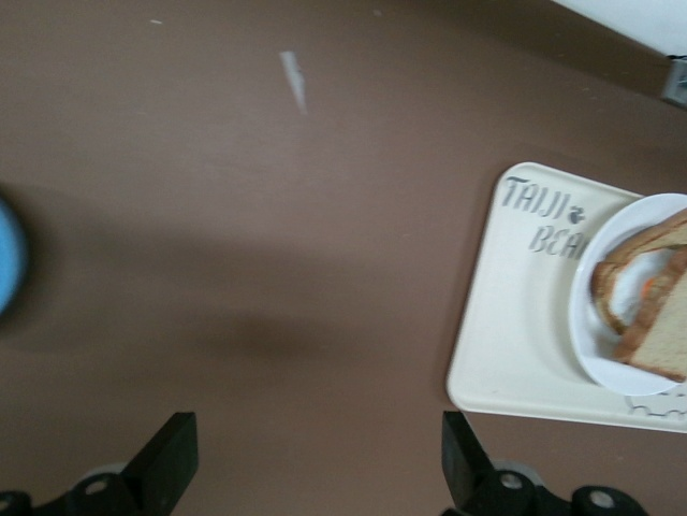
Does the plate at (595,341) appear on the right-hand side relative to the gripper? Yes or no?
Yes.

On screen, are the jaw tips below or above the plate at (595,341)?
Below.

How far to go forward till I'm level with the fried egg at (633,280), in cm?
About 27.3 cm.

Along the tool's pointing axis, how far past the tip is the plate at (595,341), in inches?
About 12.1 in.

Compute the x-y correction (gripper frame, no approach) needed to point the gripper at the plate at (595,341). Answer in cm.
Right: 29.6 cm and down: 5.5 cm.

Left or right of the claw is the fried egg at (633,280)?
Right.

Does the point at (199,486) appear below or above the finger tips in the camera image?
Below.

